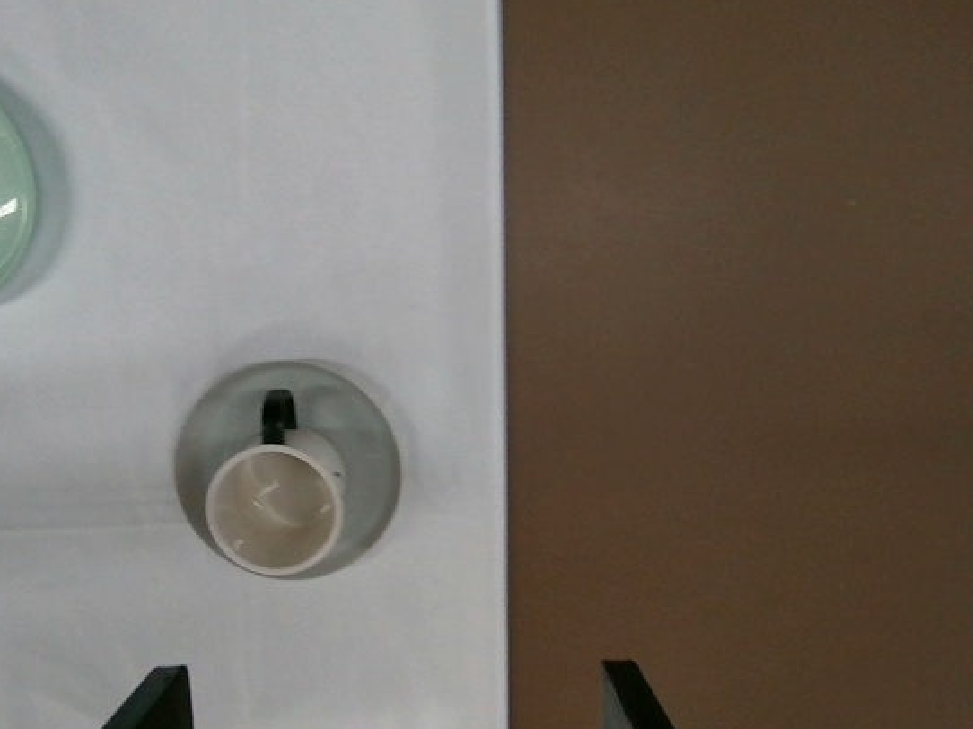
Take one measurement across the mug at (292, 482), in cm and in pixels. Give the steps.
Actual span ~ 11.8 cm
Endpoints: (238, 565), (323, 436)
Apparent span = sqrt((323 - 238)**2 + (565 - 436)**2) = 154 px
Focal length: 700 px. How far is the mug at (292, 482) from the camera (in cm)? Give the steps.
Distance = focal length * actual span / apparent span = 700 * 11.8 / 154 = 53.6 cm
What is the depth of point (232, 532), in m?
0.526
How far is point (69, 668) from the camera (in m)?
0.613
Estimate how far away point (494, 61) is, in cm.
51.9
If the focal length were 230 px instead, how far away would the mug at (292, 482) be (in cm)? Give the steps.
Distance = focal length * actual span / apparent span = 230 * 11.8 / 154 = 17.6 cm
